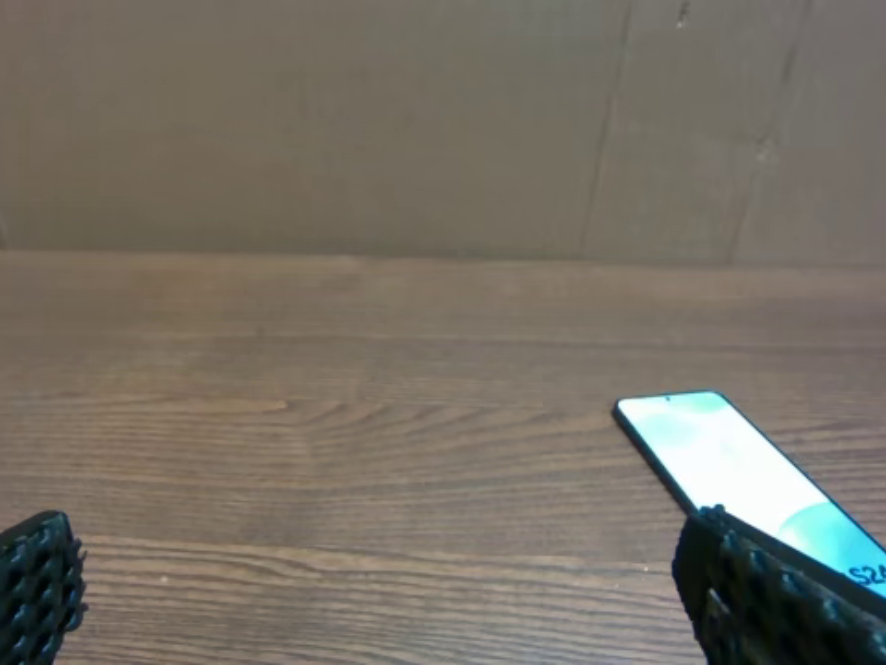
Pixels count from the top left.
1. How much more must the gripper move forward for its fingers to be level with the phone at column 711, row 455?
About 0.21 m.
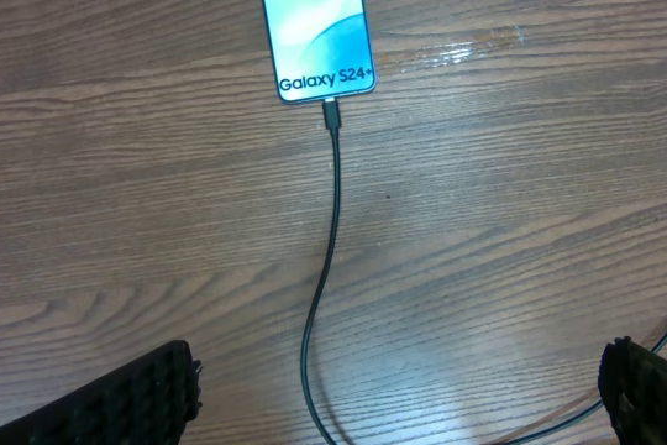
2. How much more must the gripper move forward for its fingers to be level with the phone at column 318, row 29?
About 0.26 m.
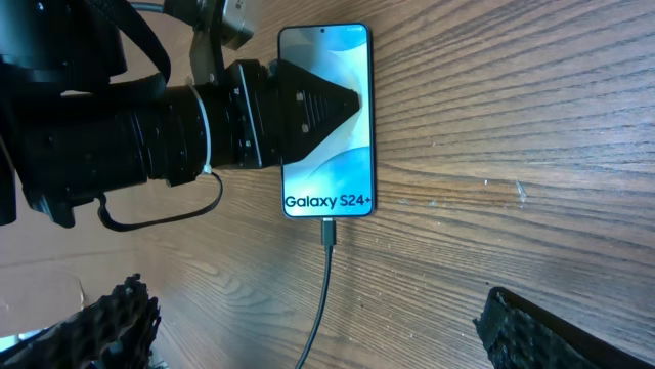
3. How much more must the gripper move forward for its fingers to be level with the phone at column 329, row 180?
About 0.18 m.
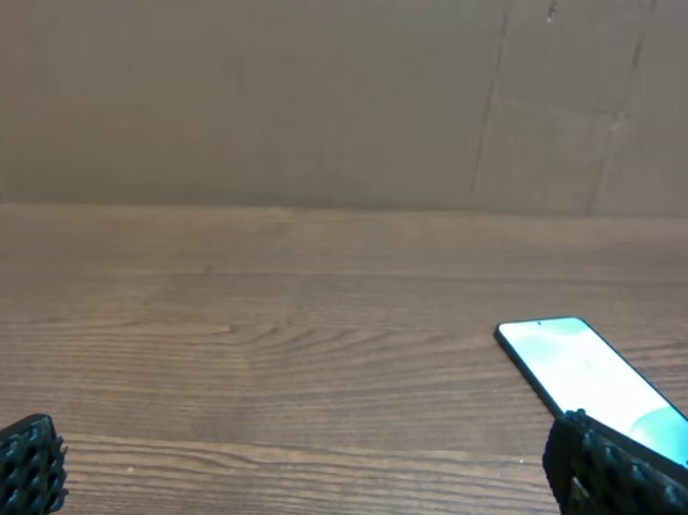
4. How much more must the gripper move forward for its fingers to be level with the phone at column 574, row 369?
About 0.21 m.
